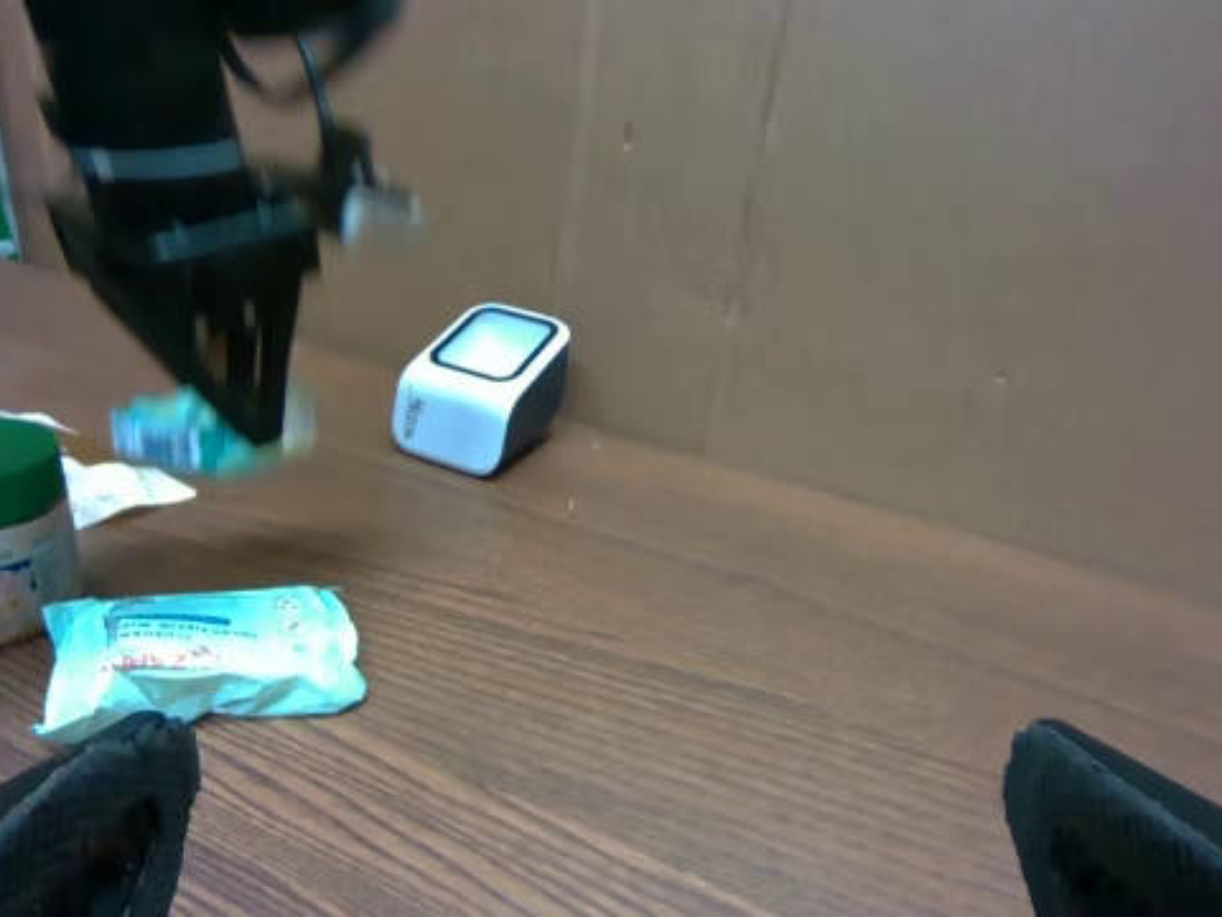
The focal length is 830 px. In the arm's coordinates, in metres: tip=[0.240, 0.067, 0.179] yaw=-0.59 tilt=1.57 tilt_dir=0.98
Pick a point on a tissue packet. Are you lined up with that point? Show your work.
Tissue packet: at (243, 653)
Where the gripper would land if lowered vertically: below the image
Offset right in the image ≈ -0.134 m
Offset up in the image ≈ 0.207 m
Image right, in the arm's axes = (cos(yaw), sin(yaw)) = (cos(-0.59), sin(-0.59)) = (0.831, -0.556)
Image up, in the arm's axes = (-sin(yaw), cos(yaw)) = (0.556, 0.831)
Move = offset right * image right + offset up * image up = -0.134 * (0.831, -0.556) + 0.207 * (0.556, 0.831) = (0.004, 0.247) m
Target = tip + move = (0.240, 0.067) + (0.004, 0.247) = (0.244, 0.314) m
Distance to move = sqrt(0.004^2 + 0.247^2) = 0.247 m
Lined up (within 0.02 m)? 0.247 >= 0.02, so no
